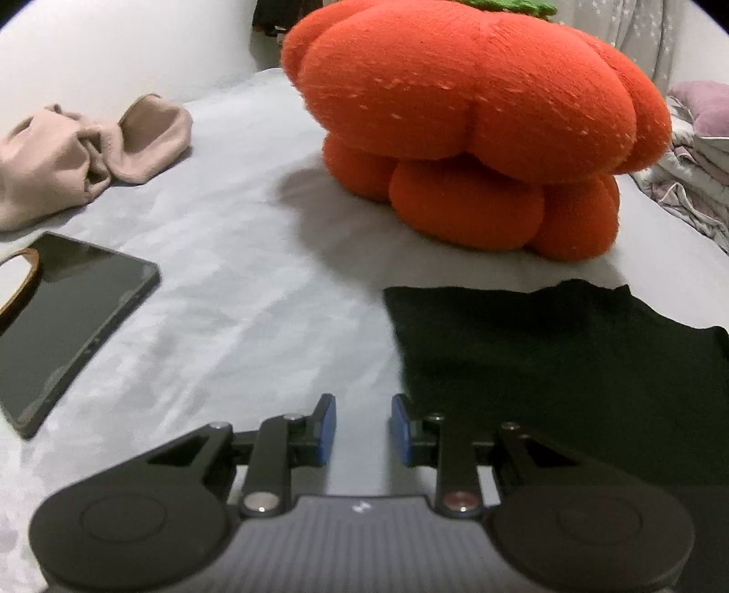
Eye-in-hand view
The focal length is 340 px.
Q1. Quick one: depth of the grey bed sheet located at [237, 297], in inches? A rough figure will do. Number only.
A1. 9

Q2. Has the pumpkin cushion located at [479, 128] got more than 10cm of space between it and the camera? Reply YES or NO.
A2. YES.

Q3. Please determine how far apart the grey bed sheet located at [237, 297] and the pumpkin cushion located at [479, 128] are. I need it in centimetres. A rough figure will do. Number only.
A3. 19

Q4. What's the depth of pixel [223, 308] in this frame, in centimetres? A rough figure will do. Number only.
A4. 22

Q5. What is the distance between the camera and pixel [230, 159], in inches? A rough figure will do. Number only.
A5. 16

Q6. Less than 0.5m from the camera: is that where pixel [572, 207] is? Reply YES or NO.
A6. YES.

